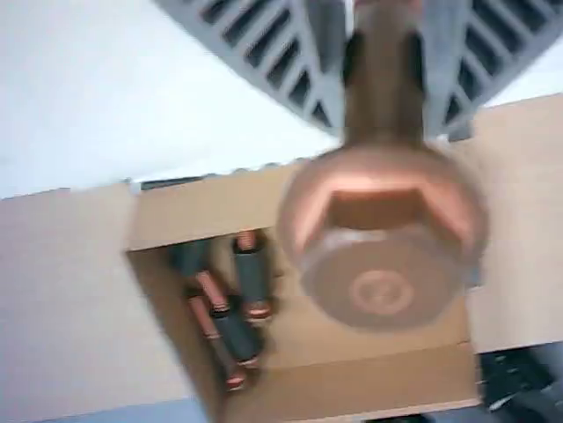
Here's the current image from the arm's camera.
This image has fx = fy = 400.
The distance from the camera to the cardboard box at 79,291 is 35 cm.
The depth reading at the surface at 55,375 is 34 cm.
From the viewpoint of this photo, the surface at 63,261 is 35 cm away.
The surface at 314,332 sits 35 cm from the camera.
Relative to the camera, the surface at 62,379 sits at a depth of 34 cm.
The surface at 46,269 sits 35 cm from the camera.
